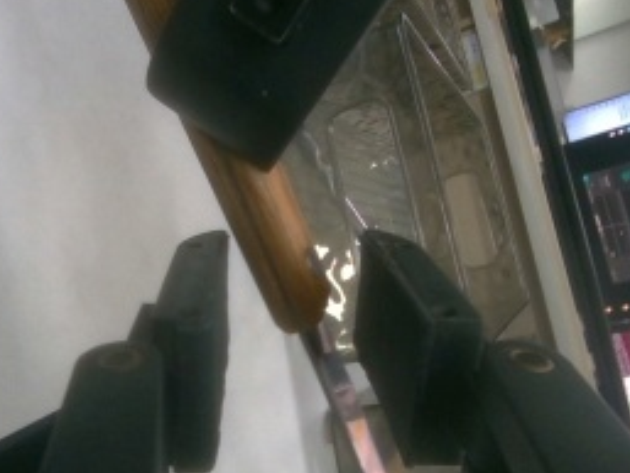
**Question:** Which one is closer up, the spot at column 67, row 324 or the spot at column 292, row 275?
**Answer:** The spot at column 292, row 275

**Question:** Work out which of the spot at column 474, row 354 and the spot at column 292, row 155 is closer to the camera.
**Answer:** The spot at column 474, row 354

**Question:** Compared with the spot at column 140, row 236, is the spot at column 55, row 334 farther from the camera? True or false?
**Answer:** False

